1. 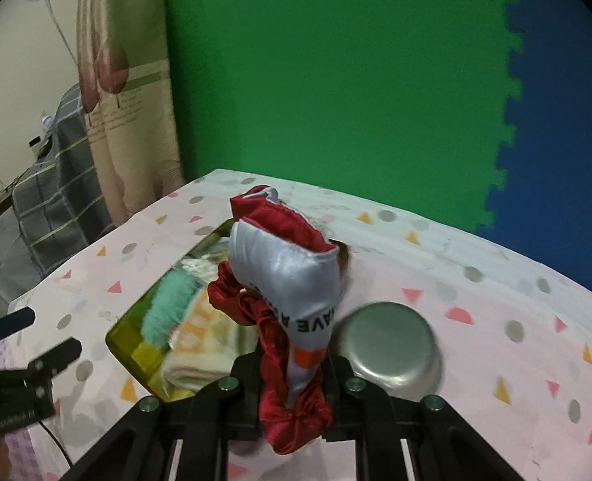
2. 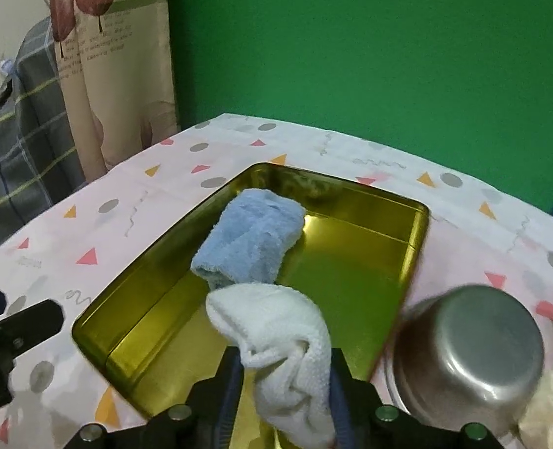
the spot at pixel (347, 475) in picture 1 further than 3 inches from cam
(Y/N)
Y

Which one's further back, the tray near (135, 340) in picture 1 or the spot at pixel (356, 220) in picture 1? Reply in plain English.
Of the tray near (135, 340) in picture 1 and the spot at pixel (356, 220) in picture 1, the more distant from the viewpoint is the spot at pixel (356, 220) in picture 1.

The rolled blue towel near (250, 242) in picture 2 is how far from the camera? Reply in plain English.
The camera is separated from the rolled blue towel near (250, 242) in picture 2 by 9.0 inches.

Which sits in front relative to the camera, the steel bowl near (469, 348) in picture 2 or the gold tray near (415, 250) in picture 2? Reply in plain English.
Depth-wise, of the steel bowl near (469, 348) in picture 2 and the gold tray near (415, 250) in picture 2, the nearer is the steel bowl.

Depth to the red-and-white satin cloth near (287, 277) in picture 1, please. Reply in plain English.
Seen from the camera, the red-and-white satin cloth near (287, 277) in picture 1 lies at a depth of 2.6 inches.

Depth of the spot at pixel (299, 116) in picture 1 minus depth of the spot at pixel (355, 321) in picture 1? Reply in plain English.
Depth-wise, the spot at pixel (299, 116) in picture 1 exceeds the spot at pixel (355, 321) in picture 1 by 9.8 inches.

